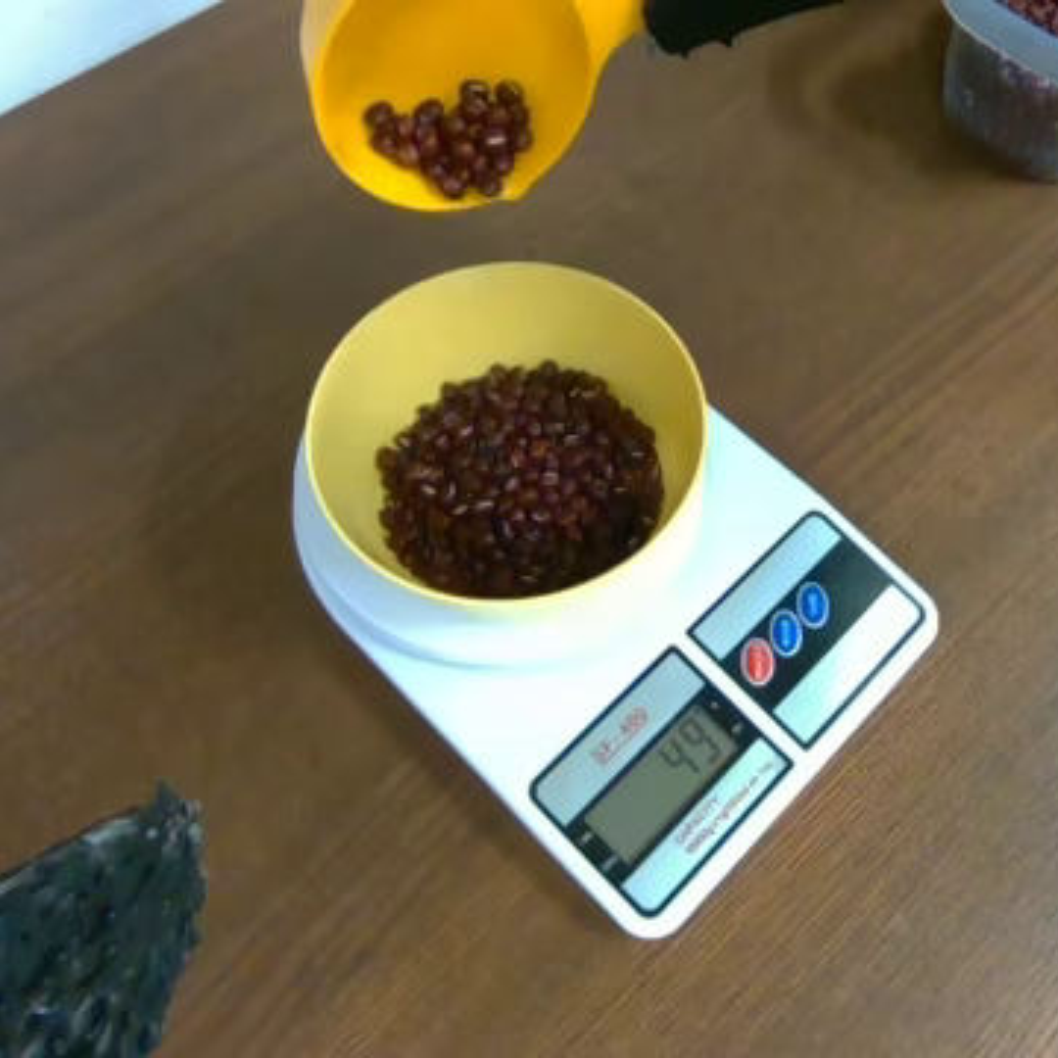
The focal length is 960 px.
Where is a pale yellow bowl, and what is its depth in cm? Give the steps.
Pixel: (521, 312)
Endpoints: (307, 442), (703, 442)
Size in pixels = 703 - 307 = 396 px
Physical size ~ 12.0 cm
Depth = focal length * physical size / size in pixels = 960 * 12.0 / 396 = 29.1 cm
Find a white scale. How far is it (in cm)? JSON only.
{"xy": [645, 745], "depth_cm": 30.8}
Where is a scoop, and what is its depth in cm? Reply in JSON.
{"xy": [392, 48], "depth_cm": 20.8}
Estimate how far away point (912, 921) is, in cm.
30.5
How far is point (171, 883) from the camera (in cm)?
9.0
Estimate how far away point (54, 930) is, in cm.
7.3
